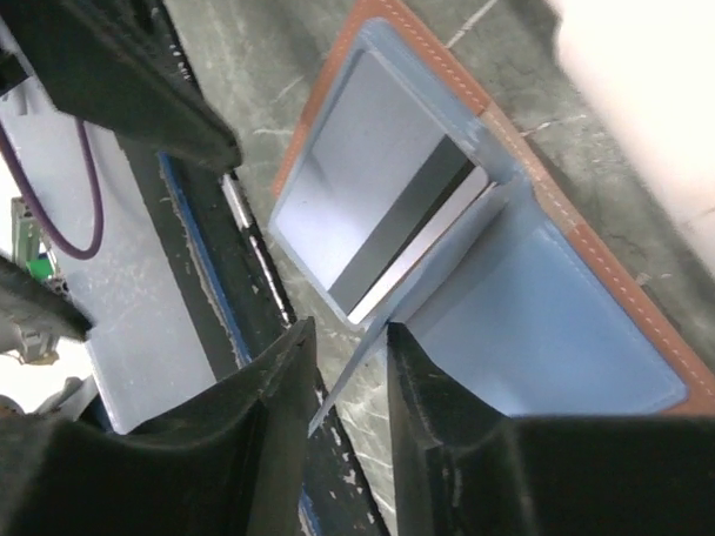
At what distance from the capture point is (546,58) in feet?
0.42

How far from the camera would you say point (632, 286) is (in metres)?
0.13

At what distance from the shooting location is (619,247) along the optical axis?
12.8 centimetres

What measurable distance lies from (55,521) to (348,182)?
0.16 metres

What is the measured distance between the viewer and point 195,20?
0.26m

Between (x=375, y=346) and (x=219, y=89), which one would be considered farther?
(x=219, y=89)

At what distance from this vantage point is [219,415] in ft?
0.26

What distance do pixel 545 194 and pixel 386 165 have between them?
0.174 ft

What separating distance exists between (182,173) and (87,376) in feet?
2.52

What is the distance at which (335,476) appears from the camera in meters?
0.27

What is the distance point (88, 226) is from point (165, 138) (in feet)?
1.39

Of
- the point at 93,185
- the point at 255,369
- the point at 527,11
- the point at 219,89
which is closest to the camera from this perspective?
the point at 255,369

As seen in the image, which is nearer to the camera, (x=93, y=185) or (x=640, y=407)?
(x=640, y=407)

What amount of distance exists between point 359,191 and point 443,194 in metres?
0.04

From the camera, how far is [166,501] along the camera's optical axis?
4.8 cm

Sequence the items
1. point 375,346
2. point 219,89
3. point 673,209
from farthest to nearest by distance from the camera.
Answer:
1. point 219,89
2. point 375,346
3. point 673,209

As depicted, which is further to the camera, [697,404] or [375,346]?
[375,346]

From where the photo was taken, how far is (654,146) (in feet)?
0.21

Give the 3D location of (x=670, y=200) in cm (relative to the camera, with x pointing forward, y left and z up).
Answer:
(6.5, -4.1, 0.9)

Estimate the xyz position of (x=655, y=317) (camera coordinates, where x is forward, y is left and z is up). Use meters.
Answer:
(0.125, -0.074, -0.012)

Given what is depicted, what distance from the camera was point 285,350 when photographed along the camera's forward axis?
114 millimetres

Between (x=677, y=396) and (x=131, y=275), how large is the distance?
41.9cm

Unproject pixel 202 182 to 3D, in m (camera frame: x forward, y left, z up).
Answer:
(0.294, 0.089, 0.049)
